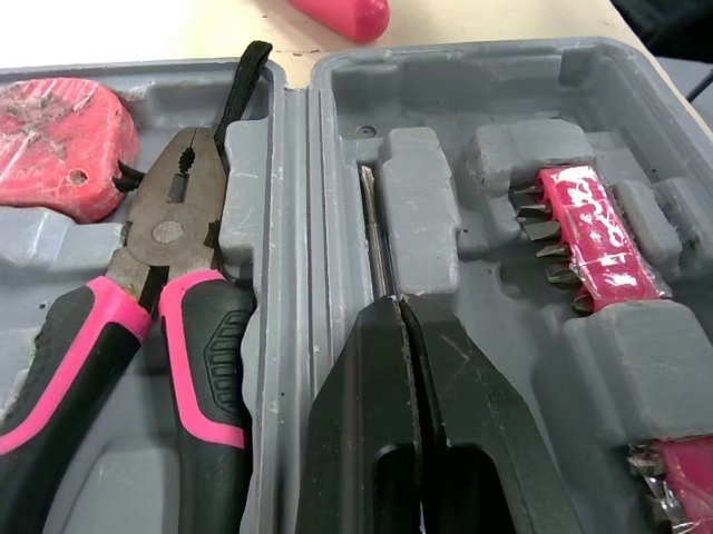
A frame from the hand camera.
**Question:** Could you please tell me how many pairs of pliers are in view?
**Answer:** There is one pair of pliers.

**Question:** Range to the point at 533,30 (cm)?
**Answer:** roughly 19.6 cm

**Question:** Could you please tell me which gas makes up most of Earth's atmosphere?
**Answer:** Nitrogen

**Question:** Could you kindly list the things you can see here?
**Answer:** I can see a grey tool case, pliers, a red-pink tape-measure-like item, a thin metal shaft, pink holders with metal bits, a black gripper and part of a pink object on the table.

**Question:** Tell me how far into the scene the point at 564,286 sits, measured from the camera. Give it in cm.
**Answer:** roughly 11.2 cm

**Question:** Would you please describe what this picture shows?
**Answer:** An open grey plastic tool case holds several pink and black tools, with a black gripper reaching in toward a thin metal shaft.

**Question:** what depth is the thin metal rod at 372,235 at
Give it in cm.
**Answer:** roughly 12.1 cm

